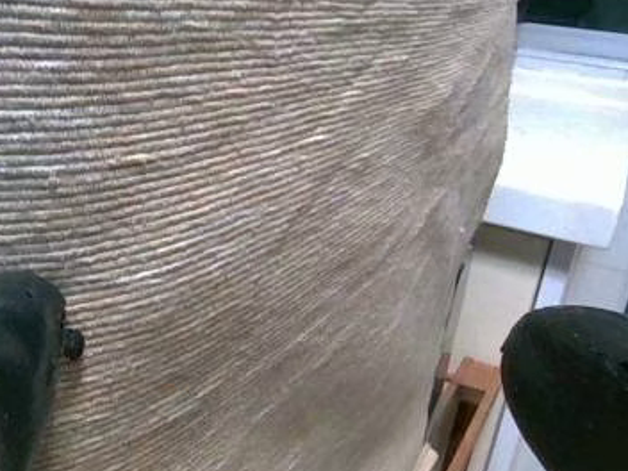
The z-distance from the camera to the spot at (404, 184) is 226 mm.
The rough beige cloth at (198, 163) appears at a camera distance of 122 mm.
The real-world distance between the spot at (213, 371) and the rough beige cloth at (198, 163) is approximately 48 mm.
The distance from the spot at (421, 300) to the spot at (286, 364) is 122 mm.
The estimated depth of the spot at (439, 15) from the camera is 221 mm.
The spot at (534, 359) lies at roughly 97 mm from the camera.
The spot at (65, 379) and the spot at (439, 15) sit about 162 mm from each other.
